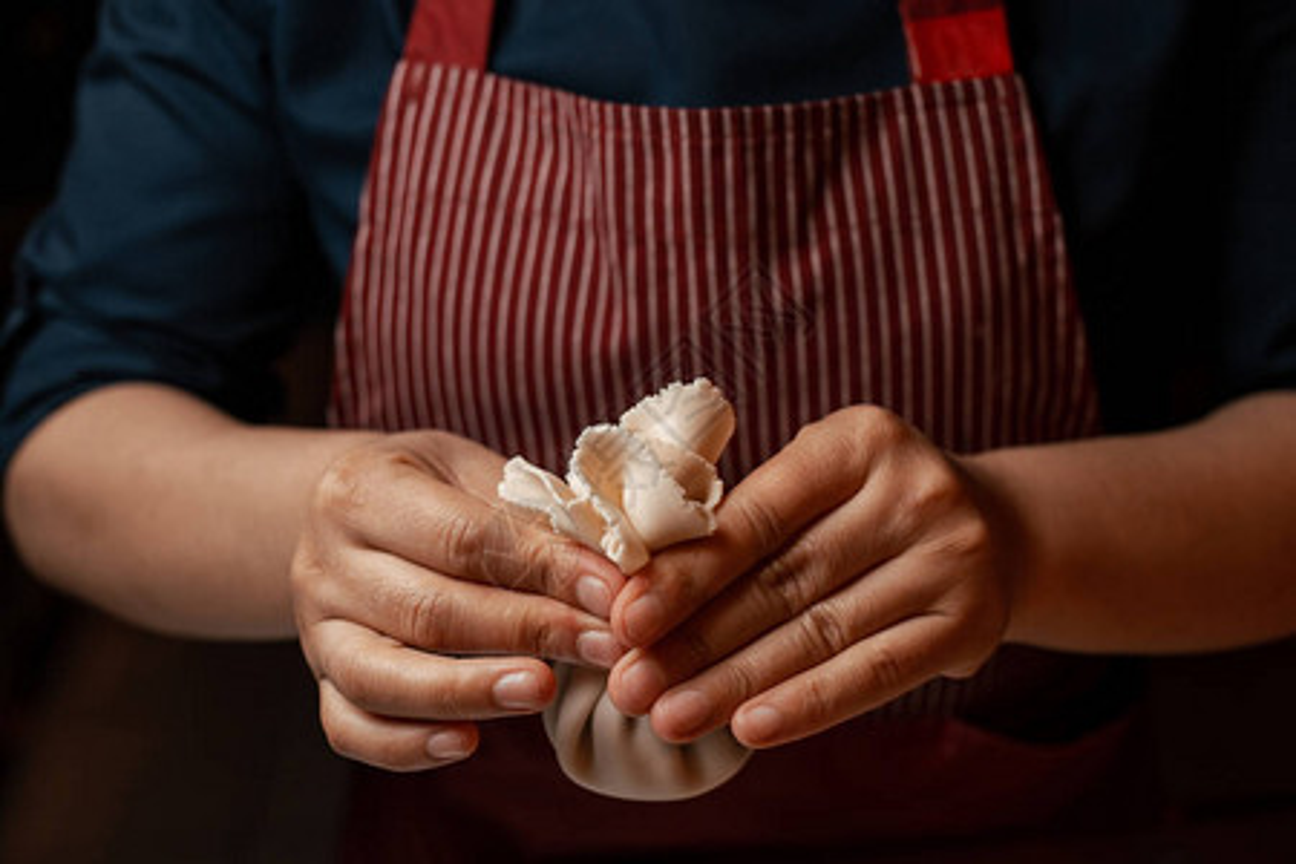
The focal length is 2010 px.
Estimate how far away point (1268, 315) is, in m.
0.666
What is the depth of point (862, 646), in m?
0.534
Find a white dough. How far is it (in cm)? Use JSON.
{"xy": [632, 525], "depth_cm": 49.9}
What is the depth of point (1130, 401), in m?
0.710
